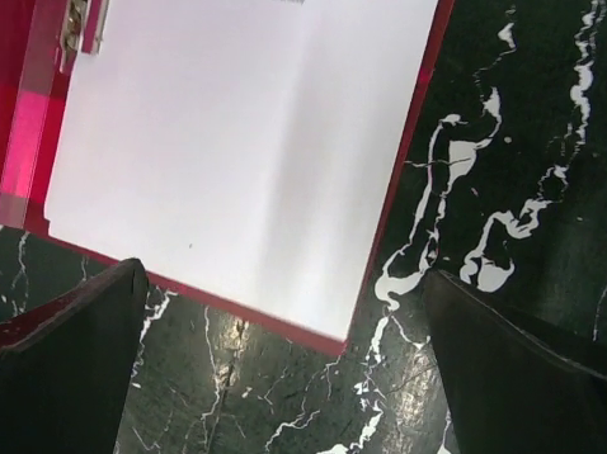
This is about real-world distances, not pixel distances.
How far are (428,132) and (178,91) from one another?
14.8 cm

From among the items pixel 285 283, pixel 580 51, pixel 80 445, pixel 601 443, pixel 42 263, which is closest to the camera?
pixel 601 443

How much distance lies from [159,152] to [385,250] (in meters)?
0.148

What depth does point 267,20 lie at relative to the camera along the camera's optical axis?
10.84 inches

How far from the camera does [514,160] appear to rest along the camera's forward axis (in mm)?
245

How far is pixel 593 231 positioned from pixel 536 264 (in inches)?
1.16

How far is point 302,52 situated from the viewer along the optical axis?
0.271 meters

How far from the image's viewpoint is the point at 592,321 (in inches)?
9.50

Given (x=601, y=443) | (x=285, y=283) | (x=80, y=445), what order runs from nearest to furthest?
1. (x=601, y=443)
2. (x=80, y=445)
3. (x=285, y=283)

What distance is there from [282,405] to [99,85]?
22.8 centimetres

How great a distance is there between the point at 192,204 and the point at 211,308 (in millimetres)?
64

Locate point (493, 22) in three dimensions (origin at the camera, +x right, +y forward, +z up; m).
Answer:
(0.093, 0.243, 0.100)

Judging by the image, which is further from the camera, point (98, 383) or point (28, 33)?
point (28, 33)

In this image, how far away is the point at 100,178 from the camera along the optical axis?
315 mm

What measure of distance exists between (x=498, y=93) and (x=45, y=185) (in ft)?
0.933

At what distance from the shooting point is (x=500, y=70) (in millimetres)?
244

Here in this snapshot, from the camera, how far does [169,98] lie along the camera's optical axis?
0.974ft

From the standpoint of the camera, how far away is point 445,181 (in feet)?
0.838

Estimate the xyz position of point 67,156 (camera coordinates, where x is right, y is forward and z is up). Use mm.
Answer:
(-156, 322, 47)

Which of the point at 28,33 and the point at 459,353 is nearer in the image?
the point at 459,353

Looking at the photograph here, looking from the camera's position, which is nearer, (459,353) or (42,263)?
(459,353)

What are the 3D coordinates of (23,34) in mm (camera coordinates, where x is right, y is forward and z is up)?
(-172, 295, 119)

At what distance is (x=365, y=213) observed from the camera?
0.880 feet
